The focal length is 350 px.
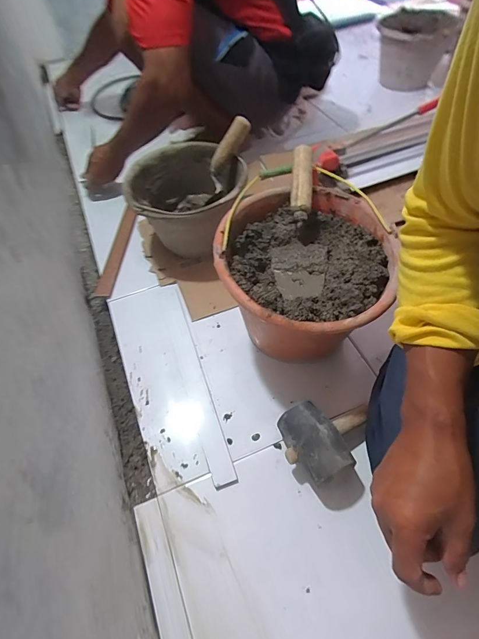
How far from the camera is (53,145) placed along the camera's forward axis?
1.133 metres

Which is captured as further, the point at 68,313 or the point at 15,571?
the point at 68,313

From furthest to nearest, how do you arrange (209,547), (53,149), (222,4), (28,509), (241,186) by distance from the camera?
(53,149), (222,4), (241,186), (209,547), (28,509)

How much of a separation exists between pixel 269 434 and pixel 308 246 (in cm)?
31.2

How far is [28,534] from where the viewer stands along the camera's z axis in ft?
0.800

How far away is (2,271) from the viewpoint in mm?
372

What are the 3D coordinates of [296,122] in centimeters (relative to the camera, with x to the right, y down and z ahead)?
(18.3, -63.0, 113.1)

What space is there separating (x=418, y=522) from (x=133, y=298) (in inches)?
24.56

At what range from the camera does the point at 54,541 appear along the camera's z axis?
0.273 m

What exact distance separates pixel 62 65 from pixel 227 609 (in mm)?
2107

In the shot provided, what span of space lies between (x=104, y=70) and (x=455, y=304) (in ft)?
4.897

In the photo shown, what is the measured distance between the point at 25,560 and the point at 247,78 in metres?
0.992

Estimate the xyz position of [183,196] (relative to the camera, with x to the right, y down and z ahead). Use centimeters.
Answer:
(-13.6, -29.7, 85.1)

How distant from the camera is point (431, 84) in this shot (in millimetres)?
1190

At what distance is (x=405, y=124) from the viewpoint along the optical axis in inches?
35.38

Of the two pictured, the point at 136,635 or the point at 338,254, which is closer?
the point at 136,635

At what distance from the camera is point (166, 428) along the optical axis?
0.560m

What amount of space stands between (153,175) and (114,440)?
56.0cm

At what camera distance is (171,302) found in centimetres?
72.0

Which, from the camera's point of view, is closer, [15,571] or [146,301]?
[15,571]

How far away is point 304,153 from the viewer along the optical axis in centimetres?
58.1

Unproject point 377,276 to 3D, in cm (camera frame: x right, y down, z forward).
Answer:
(19.5, -6.0, 49.0)

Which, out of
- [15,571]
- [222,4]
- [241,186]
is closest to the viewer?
[15,571]
